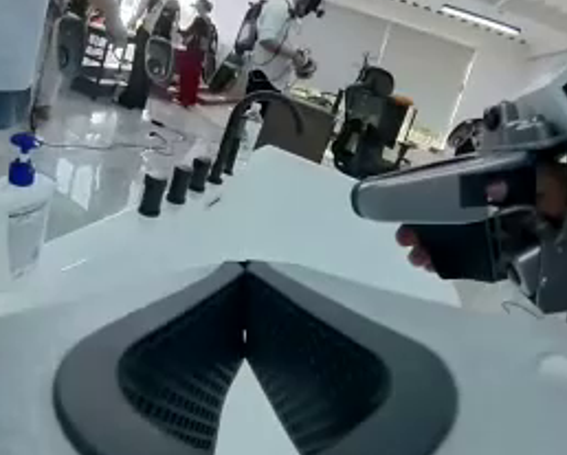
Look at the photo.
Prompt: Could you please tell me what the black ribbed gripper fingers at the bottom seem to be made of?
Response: Rubber or soft plastic

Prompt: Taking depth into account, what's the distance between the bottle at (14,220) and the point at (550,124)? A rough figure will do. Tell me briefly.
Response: About 50 cm, straight-line.

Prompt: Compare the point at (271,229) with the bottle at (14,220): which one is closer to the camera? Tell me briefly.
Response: Going with the bottle at (14,220).

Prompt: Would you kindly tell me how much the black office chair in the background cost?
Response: Can't tell from the photo

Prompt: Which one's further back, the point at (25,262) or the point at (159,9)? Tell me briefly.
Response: The point at (159,9) is farther.

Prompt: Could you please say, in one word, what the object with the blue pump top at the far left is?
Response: Bottle

